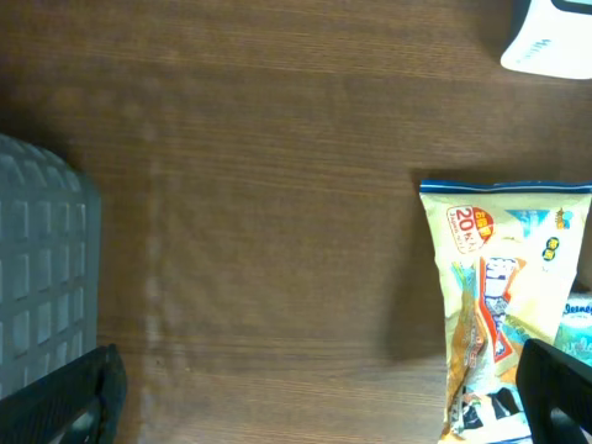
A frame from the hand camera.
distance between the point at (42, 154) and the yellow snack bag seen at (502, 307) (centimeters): 37.8
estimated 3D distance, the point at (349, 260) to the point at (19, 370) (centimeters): 25.3
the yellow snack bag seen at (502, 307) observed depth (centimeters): 31.1
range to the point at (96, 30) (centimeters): 38.2
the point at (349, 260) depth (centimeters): 36.3
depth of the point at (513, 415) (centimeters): 31.1
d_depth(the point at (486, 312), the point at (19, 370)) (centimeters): 4.5
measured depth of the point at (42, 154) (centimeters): 31.5
